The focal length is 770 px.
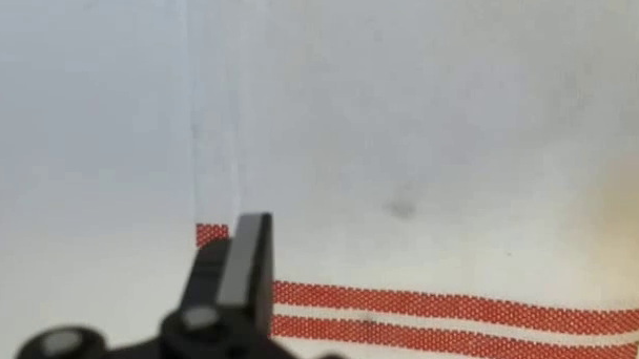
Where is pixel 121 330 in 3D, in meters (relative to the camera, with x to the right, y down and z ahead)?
(-0.081, 0.061, 0.318)

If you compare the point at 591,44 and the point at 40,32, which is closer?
the point at 591,44

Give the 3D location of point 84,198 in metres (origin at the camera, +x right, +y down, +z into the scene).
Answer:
(-0.087, 0.007, 0.289)

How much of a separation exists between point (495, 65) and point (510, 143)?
0.027m

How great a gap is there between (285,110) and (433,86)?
0.050 m

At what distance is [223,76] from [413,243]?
8.9 cm

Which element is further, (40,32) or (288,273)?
(288,273)

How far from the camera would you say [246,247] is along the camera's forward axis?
0.459ft

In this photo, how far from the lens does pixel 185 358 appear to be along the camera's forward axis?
108 millimetres

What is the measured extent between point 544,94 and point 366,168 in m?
0.063

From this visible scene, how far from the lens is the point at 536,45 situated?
0.764 feet

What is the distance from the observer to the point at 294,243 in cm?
28.2

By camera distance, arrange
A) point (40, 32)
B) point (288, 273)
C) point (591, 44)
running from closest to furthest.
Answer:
point (591, 44)
point (40, 32)
point (288, 273)

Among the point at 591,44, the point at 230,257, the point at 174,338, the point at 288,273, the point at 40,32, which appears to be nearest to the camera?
the point at 174,338

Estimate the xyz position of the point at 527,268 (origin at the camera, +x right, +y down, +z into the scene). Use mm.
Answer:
(73, 31, 272)

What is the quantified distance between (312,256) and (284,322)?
0.033 metres

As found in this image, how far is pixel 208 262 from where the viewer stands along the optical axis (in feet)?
0.456

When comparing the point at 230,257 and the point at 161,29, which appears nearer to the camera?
the point at 230,257

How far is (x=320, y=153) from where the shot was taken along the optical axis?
0.863ft

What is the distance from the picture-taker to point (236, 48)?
25.0 cm

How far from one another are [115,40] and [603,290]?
0.189m

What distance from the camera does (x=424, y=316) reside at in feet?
0.946

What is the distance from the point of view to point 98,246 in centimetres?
30.0
